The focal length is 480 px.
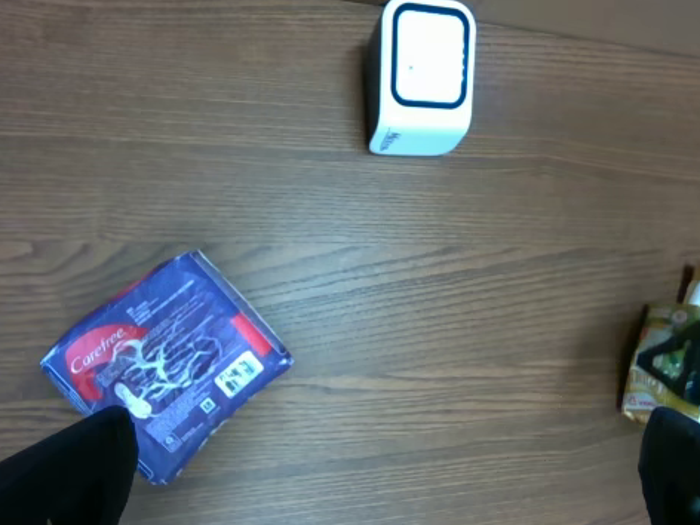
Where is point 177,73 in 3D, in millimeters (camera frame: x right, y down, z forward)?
(-156, -171, 445)

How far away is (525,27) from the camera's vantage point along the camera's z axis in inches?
21.38

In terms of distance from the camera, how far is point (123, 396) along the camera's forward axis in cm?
34.4

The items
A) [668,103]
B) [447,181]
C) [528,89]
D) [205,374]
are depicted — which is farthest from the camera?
[668,103]

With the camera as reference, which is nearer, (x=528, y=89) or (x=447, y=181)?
(x=447, y=181)

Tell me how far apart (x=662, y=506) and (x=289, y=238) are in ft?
1.27

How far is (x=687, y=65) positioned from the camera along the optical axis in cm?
59.8

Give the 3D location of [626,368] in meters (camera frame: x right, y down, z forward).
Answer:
(0.307, 0.118, 0.512)

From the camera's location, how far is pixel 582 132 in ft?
1.78

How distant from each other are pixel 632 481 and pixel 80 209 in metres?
0.60

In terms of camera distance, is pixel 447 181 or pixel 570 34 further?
pixel 570 34

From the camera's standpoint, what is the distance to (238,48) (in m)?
0.46

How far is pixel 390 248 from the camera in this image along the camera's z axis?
0.47 m

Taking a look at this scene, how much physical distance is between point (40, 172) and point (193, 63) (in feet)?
0.53

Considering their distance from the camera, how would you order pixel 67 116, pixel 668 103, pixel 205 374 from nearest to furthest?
pixel 205 374
pixel 67 116
pixel 668 103

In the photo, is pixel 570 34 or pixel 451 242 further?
pixel 570 34

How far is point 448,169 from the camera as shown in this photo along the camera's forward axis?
19.48 inches

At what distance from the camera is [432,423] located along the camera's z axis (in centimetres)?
45.2

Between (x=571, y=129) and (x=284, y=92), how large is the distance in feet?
1.07

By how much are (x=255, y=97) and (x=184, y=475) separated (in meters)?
0.34

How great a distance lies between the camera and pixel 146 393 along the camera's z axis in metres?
0.35

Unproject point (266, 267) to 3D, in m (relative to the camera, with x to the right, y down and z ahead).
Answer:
(-0.074, 0.005, 0.438)

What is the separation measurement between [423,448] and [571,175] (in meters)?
0.34
